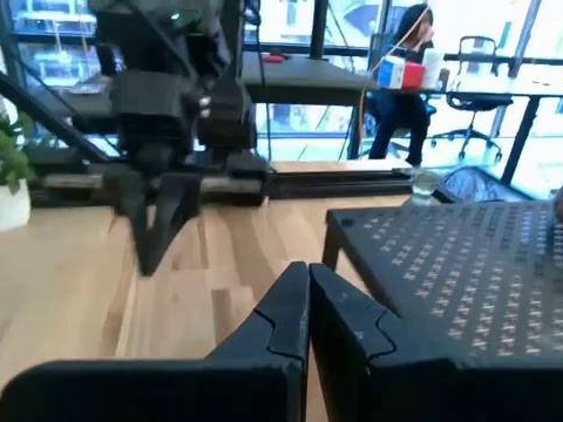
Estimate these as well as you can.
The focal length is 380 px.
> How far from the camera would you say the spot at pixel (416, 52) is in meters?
Roughly 2.292 m
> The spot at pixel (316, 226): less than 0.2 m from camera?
No
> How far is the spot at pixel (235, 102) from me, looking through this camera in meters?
Roughly 0.537 m
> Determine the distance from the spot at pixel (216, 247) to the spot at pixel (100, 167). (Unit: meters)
Roughly 0.216 m
